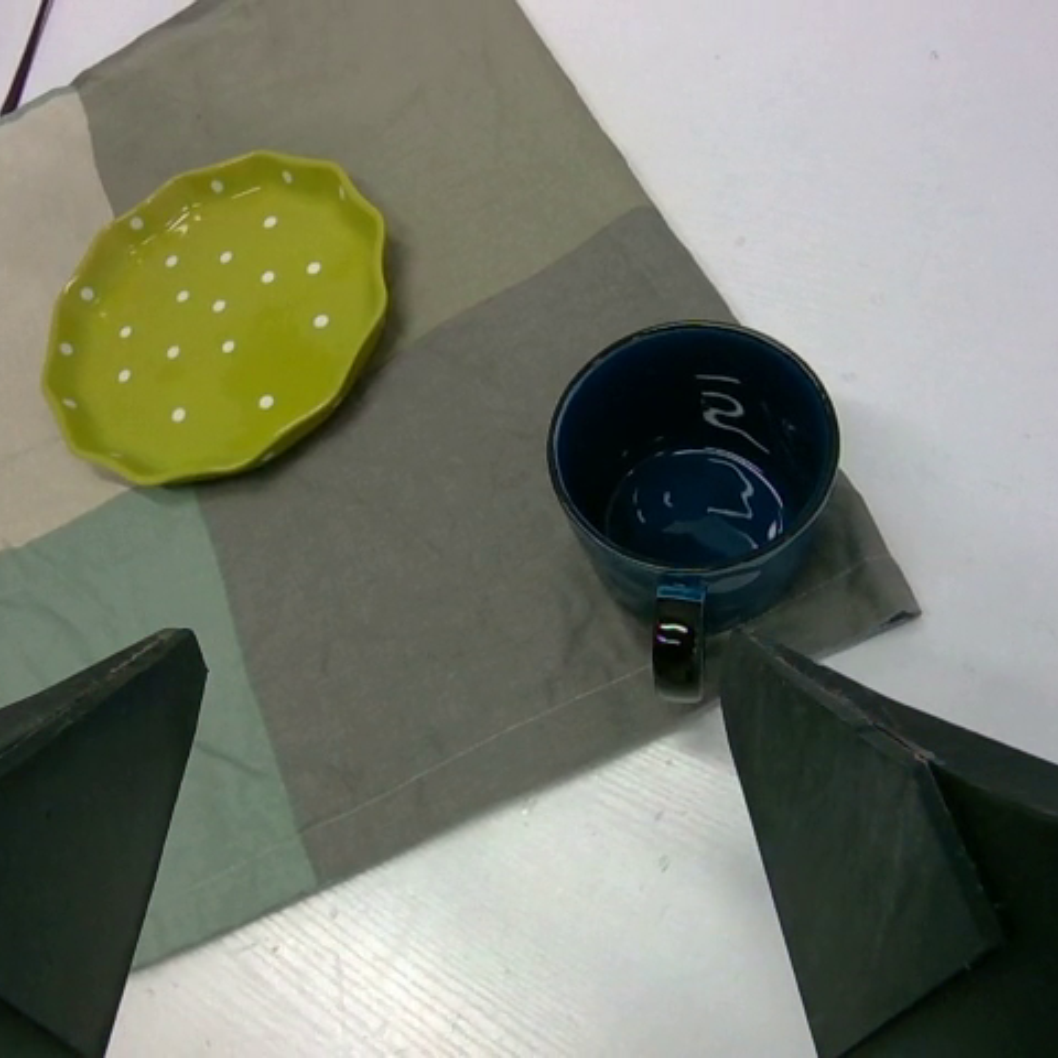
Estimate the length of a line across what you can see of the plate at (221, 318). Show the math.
True size ~ 19.4 cm
Opposite edges: (62, 432), (377, 209)
Size in pixels = sqrt((377 - 62)**2 + (432 - 209)**2) = 386 px
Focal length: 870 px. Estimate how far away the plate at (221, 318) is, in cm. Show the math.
Distance = focal length * true size / size in pixels = 870 * 19.4 / 386 = 43.7 cm
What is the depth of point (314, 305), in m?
0.436
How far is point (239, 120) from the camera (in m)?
0.514
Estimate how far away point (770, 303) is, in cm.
37.4
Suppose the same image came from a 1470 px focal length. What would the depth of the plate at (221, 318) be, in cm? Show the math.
Distance = focal length * true size / size in pixels = 1470 * 19.4 / 386 = 73.9 cm
